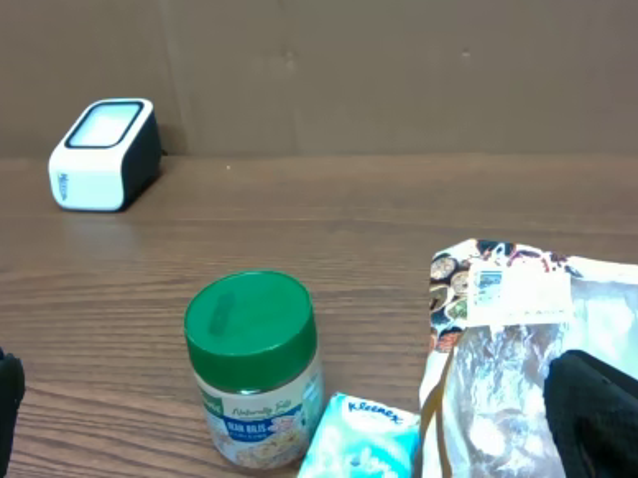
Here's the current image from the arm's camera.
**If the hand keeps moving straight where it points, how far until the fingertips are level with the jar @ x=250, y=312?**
Around 0.145 metres to go.

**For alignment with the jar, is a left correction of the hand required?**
Yes

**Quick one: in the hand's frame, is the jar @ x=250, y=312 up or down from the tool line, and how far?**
The gripper should go 0.102 metres down.

